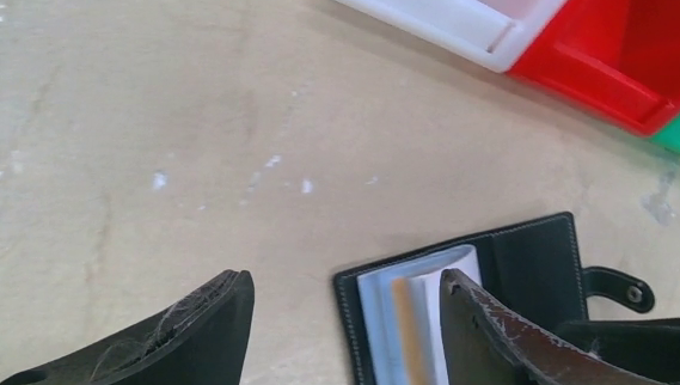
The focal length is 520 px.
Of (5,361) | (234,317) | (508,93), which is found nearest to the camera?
(234,317)

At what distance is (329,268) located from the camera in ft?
0.893

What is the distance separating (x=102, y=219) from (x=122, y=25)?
0.087 m

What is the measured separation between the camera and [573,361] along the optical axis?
3.12 inches

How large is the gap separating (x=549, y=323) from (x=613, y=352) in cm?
6.5

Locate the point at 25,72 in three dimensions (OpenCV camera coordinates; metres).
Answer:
(-0.132, -0.051, 0.223)

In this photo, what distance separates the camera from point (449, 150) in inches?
11.77

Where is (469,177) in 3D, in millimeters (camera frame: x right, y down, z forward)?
(78, -9, 304)

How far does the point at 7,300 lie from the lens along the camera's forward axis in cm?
22.1

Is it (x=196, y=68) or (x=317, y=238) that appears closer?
(x=196, y=68)

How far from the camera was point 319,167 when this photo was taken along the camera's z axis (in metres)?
0.270

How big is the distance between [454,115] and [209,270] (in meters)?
0.162

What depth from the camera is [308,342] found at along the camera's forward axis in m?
0.268

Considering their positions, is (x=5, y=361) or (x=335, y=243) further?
(x=335, y=243)

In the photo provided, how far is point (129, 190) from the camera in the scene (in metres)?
0.238

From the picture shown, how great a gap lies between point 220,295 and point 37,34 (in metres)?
0.173

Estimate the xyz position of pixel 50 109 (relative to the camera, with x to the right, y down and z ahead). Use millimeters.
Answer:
(-123, -36, 226)

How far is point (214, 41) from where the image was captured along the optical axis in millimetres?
251

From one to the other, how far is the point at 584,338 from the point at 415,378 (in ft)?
0.299

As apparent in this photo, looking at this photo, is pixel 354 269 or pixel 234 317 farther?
pixel 354 269

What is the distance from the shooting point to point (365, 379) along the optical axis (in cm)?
27.1

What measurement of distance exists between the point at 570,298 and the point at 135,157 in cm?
26.1

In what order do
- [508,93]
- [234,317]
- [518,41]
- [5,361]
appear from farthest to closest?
[508,93]
[518,41]
[5,361]
[234,317]
